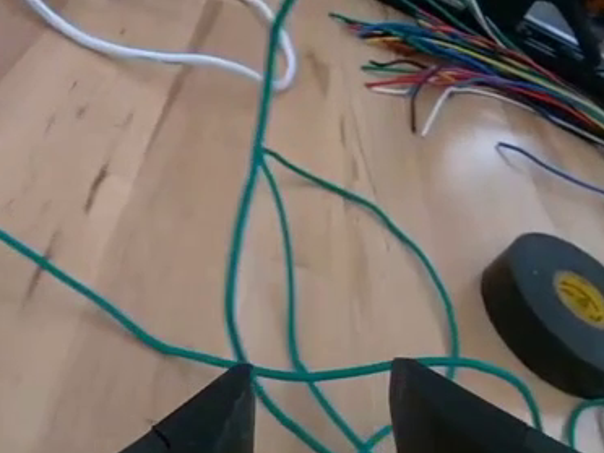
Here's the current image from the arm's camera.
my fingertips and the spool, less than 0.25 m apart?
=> Yes
